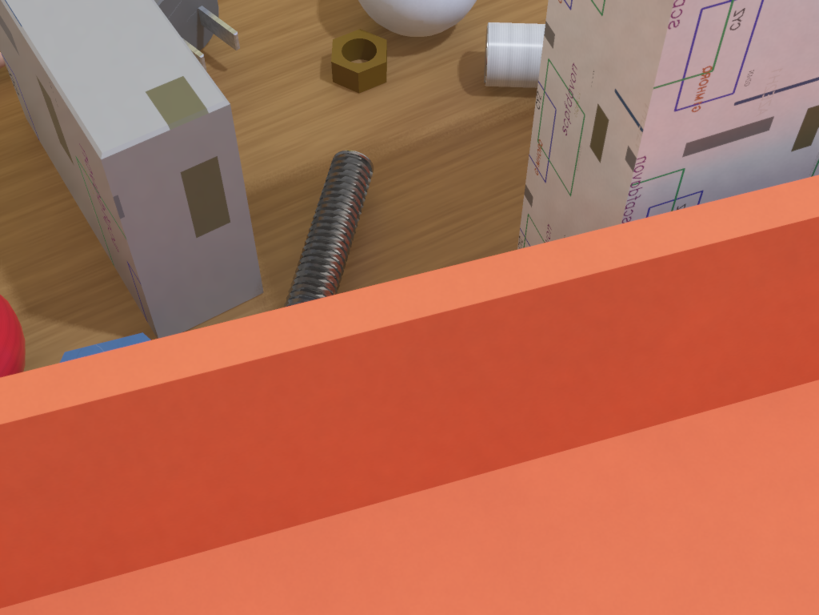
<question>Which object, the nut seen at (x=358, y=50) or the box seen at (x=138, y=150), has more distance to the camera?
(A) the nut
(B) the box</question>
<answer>A</answer>
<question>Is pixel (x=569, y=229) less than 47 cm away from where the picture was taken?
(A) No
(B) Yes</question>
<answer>B</answer>
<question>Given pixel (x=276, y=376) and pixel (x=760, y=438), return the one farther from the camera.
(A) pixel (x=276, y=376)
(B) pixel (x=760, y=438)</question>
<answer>B</answer>
